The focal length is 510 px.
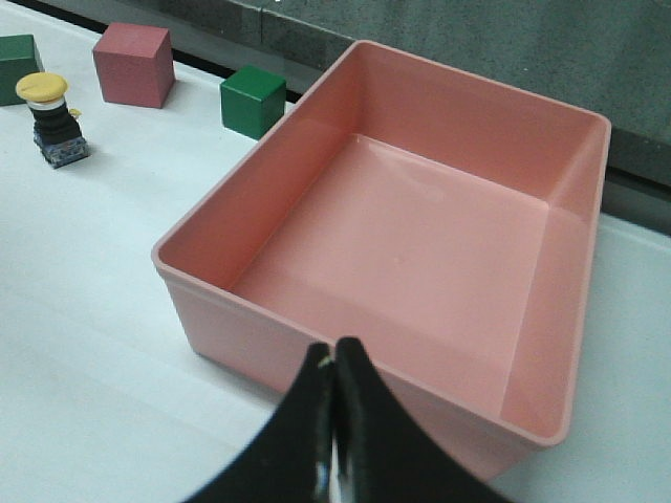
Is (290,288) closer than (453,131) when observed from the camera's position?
Yes

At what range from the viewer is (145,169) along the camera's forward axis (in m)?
0.487

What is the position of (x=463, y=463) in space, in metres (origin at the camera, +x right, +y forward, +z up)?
(0.074, 0.293, -0.126)

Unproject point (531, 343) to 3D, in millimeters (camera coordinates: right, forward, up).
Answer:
(139, 364, -73)

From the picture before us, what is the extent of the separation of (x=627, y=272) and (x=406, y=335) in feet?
0.748

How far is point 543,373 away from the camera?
0.312m

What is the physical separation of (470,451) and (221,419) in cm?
15.7

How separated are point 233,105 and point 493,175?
270mm

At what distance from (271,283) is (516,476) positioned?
0.217m

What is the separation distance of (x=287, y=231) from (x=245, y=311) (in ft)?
0.571

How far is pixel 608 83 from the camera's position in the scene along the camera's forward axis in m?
0.509

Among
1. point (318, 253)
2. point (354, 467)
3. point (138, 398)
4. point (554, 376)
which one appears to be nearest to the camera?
point (354, 467)

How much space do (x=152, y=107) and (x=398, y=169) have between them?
10.53 inches

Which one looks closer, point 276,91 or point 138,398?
point 138,398

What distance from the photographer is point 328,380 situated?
94 millimetres

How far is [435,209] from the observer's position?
491 millimetres

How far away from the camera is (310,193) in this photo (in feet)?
1.588

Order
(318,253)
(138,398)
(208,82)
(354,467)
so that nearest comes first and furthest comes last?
(354,467) → (138,398) → (318,253) → (208,82)

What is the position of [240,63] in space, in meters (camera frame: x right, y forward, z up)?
(-0.103, 0.583, 0.198)

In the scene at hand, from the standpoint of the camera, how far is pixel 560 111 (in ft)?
1.501

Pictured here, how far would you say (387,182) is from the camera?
0.508 m

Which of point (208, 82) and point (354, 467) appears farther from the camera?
point (208, 82)

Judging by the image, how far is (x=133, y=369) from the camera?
35.3cm
